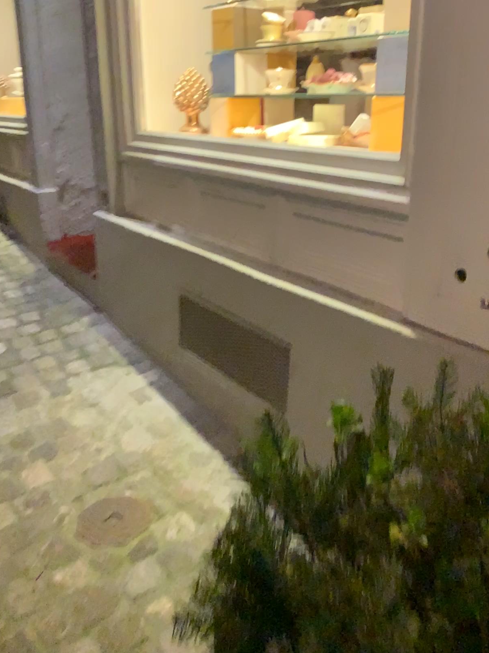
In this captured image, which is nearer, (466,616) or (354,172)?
(466,616)

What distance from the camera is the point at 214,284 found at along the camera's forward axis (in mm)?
2052

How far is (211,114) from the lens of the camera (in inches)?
95.7

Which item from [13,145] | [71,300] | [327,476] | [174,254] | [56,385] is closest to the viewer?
[327,476]

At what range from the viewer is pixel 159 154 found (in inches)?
91.3

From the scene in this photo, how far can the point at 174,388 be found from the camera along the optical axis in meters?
2.38

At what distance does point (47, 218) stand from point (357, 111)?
2.09 metres

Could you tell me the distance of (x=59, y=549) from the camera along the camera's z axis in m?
1.68

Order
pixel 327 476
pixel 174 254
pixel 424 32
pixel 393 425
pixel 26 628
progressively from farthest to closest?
pixel 174 254 → pixel 26 628 → pixel 424 32 → pixel 393 425 → pixel 327 476

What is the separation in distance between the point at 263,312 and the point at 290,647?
1148 mm

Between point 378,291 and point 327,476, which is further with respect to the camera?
point 378,291

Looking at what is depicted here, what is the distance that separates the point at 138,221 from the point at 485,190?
5.48 feet

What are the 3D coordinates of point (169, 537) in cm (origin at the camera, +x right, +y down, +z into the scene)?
(-20, 55, 170)

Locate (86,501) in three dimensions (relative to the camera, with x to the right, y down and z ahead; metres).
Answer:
(-0.44, 0.49, 1.84)

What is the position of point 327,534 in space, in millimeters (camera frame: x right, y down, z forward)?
(113, 285, 889)

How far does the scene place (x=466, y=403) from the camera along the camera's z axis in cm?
101

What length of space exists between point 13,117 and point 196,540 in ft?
10.7

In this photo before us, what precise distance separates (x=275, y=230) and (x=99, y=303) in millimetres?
1331

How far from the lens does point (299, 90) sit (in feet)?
7.43

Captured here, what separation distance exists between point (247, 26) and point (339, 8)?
47cm

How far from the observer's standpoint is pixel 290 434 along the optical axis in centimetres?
182

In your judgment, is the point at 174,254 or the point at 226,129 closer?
the point at 174,254

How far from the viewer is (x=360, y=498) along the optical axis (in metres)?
0.91
